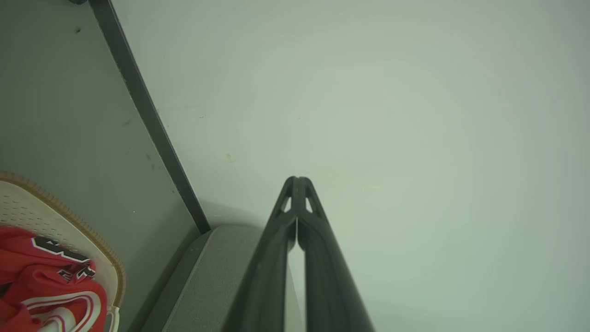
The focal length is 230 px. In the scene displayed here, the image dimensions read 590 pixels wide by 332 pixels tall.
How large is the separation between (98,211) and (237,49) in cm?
47.7

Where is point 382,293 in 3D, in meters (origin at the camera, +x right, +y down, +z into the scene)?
(0.366, 0.517, 0.939)

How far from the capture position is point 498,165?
0.574 metres

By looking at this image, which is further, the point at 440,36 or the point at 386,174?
the point at 386,174

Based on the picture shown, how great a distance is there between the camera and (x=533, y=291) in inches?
32.99

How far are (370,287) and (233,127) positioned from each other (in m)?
0.845

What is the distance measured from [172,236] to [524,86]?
1.018 meters

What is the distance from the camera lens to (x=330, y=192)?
0.686 meters

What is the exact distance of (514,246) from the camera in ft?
2.356

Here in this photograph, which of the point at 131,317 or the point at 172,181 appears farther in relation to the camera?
the point at 172,181

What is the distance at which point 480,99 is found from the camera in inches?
19.50

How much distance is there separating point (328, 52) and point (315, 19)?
0.228 ft

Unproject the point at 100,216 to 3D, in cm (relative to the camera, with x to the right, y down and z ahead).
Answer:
(-44.3, 9.5, 47.4)

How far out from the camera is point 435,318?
101.2 centimetres

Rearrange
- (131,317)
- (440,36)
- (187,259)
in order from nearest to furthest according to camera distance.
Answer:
1. (440,36)
2. (131,317)
3. (187,259)

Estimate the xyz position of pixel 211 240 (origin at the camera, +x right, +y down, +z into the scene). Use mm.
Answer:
(-281, 218, 717)

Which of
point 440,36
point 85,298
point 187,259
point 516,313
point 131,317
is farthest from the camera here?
point 516,313

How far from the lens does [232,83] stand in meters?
0.527

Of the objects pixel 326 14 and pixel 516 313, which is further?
pixel 516 313

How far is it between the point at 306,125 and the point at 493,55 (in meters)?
0.426

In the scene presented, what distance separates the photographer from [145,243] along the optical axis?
1.961 feet

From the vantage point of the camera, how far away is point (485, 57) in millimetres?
449

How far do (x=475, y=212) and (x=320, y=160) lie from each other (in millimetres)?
506
